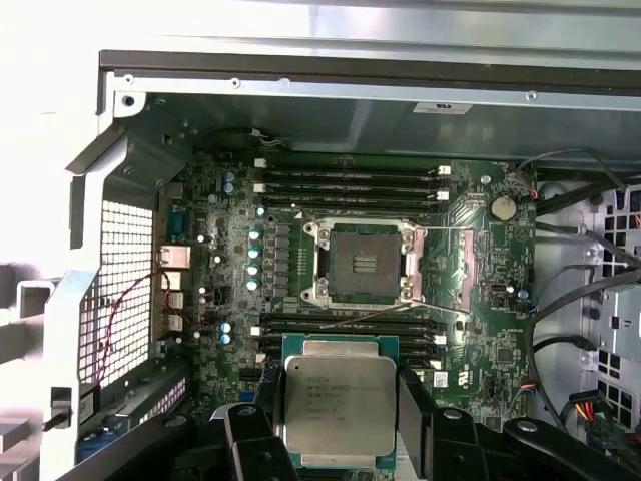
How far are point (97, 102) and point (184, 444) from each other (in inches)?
6.40

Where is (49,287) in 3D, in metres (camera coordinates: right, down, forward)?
(-0.214, 0.031, 0.312)

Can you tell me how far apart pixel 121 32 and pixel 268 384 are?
172 millimetres

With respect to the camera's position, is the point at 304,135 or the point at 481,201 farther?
the point at 481,201

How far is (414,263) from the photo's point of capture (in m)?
0.326

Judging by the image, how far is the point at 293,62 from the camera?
183 mm

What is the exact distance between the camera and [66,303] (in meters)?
0.184

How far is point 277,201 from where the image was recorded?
33.2cm

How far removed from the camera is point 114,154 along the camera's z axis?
0.200 meters

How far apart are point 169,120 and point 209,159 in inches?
3.55

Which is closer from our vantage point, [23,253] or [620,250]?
[620,250]

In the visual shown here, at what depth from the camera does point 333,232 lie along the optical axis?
0.331 metres

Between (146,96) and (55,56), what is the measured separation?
0.145 ft

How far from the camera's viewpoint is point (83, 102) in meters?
0.185

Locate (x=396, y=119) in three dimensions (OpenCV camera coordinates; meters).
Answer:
(0.048, -0.079, 0.244)

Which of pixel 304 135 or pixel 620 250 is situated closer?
pixel 304 135

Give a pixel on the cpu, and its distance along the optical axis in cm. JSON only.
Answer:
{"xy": [340, 402], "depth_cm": 15.1}

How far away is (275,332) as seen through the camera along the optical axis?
0.332 metres
